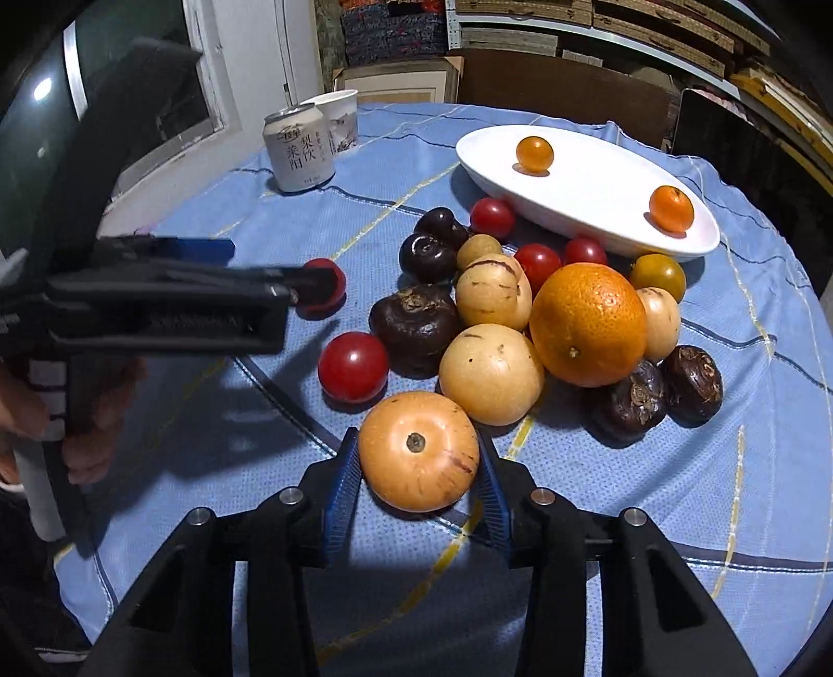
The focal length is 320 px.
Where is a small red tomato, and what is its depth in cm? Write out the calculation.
Position in the image: (354, 360)
Opposite edges: (353, 331), (353, 403)
Apparent size = 403 - 331 = 72 px
True size ≈ 3.0 cm
Distance from the camera = focal length * true size / apparent size = 320 * 3.0 / 72 = 13.3 cm
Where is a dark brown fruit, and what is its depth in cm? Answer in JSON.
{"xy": [629, 408], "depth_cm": 11.2}
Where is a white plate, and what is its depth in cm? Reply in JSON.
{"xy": [597, 189], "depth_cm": 24.7}
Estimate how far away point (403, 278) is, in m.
0.189
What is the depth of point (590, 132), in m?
0.399
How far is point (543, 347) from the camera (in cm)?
11.1
